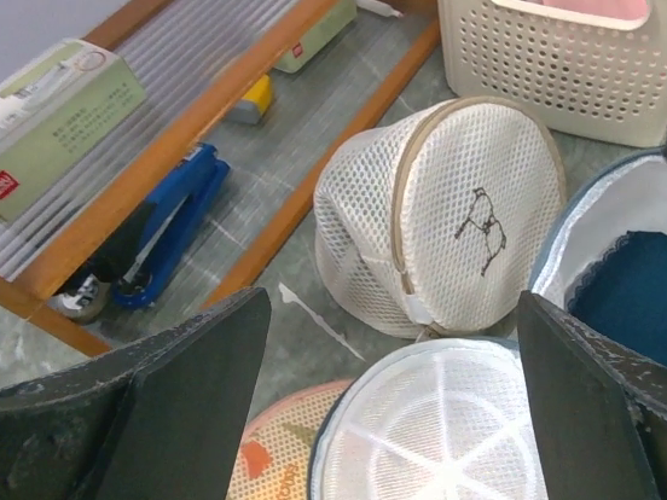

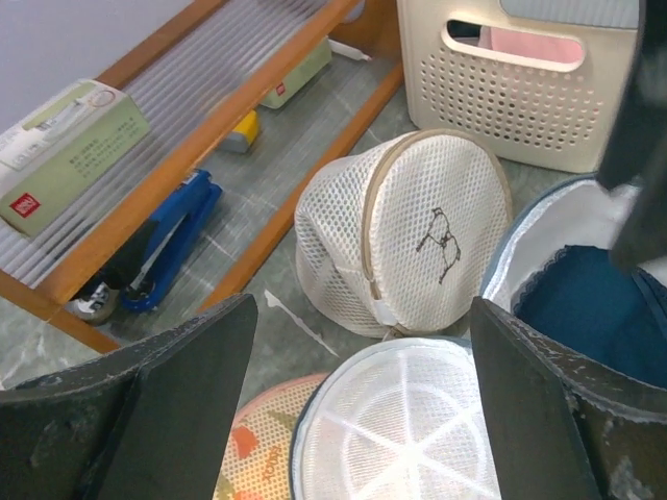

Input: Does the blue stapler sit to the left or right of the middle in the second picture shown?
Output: Left
